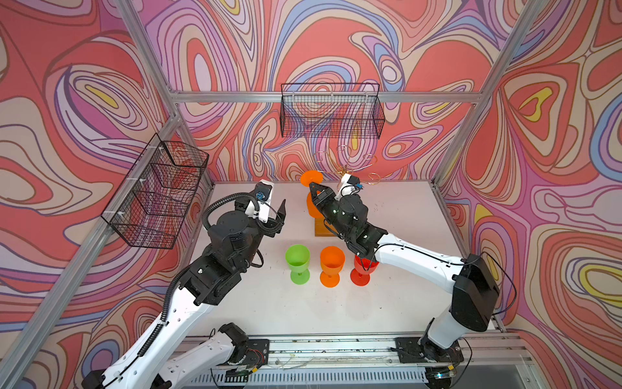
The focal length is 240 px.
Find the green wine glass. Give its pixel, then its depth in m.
(298, 256), 0.838 m
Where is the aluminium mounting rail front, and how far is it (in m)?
(336, 362), 0.736 m
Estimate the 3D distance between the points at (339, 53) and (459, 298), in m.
0.837
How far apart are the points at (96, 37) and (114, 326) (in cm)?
77.5
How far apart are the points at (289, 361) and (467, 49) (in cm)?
120.3
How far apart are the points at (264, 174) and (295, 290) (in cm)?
62.4
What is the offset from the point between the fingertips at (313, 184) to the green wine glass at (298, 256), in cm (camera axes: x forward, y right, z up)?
9.0, -5.0, -24.7
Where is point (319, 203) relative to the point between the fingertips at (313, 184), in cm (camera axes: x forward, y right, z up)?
-9.1, 1.9, -5.9
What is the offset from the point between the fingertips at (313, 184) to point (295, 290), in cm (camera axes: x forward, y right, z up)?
13.5, -6.5, -38.1
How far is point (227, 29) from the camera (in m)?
0.782
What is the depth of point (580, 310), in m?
0.596
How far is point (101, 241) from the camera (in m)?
0.600
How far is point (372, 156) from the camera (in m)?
1.188
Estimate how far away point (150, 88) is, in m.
0.833
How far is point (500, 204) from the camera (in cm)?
84.9
